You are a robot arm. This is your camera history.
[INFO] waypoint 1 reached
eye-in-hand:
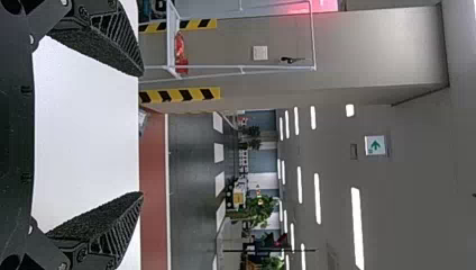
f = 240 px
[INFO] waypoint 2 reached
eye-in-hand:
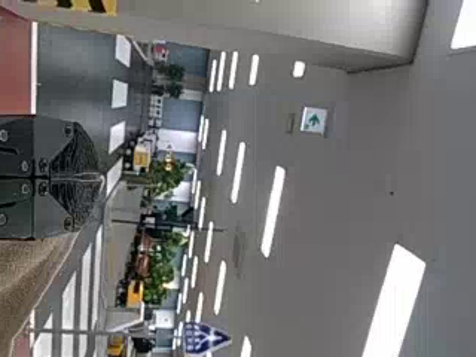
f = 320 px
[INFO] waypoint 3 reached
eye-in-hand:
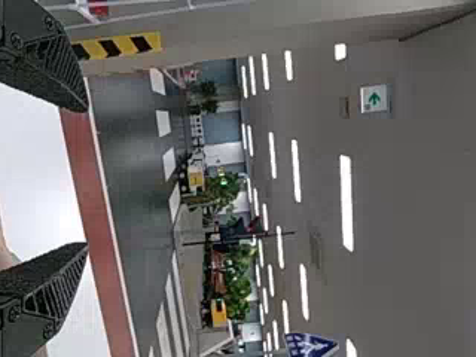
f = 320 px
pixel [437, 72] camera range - 7.9 feet.
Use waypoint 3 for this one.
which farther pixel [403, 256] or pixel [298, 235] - Pixel [298, 235].
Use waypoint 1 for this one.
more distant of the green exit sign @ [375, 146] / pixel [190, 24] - The green exit sign @ [375, 146].
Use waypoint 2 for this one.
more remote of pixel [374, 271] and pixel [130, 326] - Pixel [130, 326].
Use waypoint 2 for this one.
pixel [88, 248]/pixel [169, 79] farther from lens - Pixel [169, 79].
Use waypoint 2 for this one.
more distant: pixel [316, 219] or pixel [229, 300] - Pixel [229, 300].
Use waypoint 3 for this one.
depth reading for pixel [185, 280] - 23.4 feet.
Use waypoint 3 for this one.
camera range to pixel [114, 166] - 11.0 feet.
